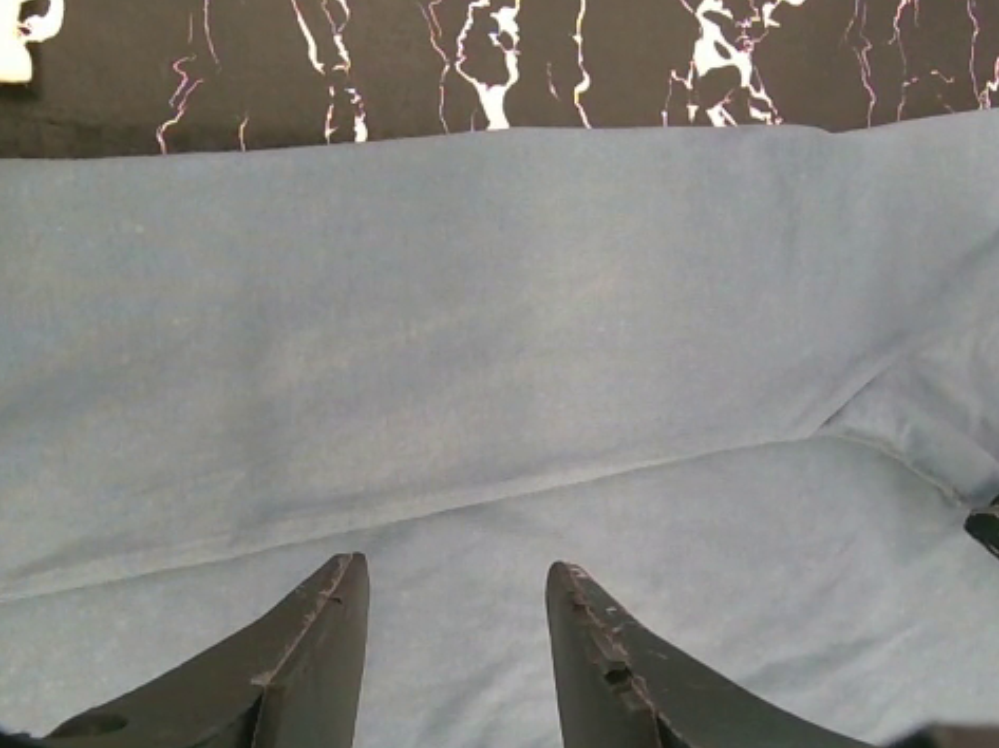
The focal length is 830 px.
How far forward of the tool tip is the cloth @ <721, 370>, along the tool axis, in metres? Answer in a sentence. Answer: To be level with the cloth @ <721, 370>, the gripper must still advance 0.168 metres.
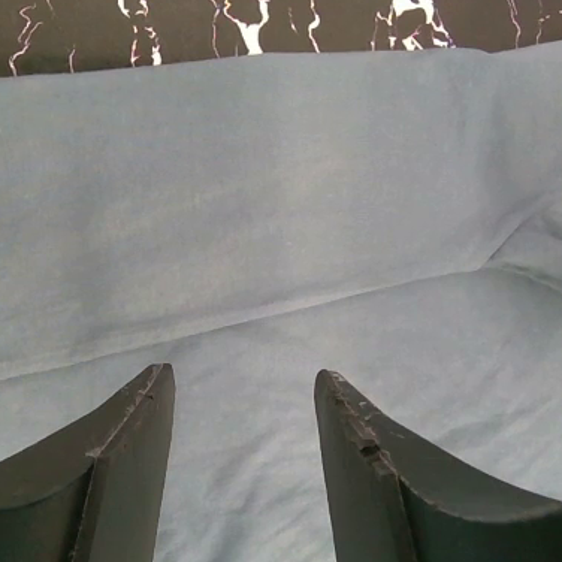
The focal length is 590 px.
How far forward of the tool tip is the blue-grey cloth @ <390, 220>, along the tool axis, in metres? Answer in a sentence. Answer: To be level with the blue-grey cloth @ <390, 220>, the gripper must still advance 0.170 metres.
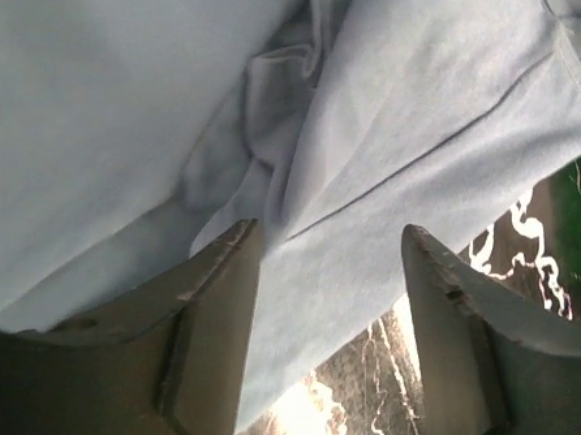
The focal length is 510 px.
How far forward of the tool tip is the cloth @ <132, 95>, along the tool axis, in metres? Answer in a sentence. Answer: To be level with the cloth @ <132, 95>, the gripper must still advance 0.045 metres.
